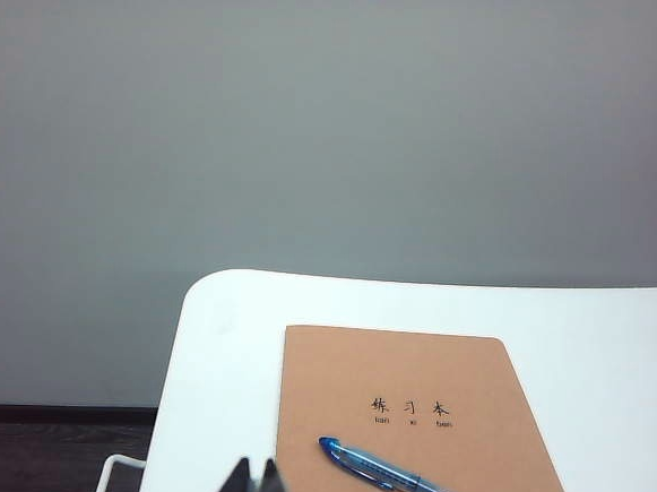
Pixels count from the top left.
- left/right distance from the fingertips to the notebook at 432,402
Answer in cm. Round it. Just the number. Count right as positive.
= +10
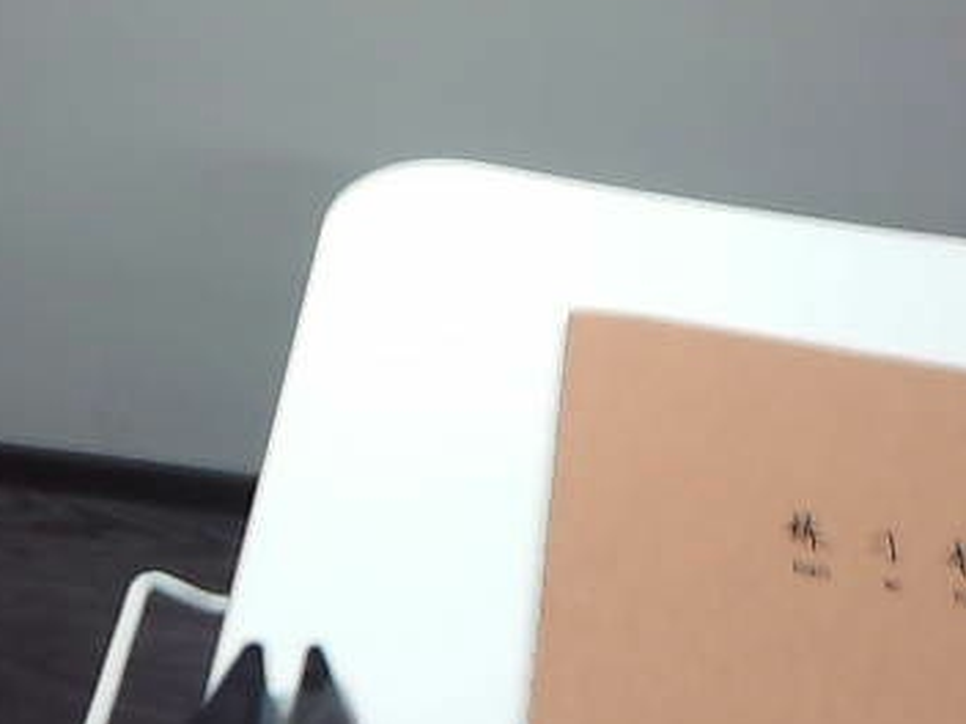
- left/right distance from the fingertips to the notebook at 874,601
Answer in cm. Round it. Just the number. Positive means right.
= +13
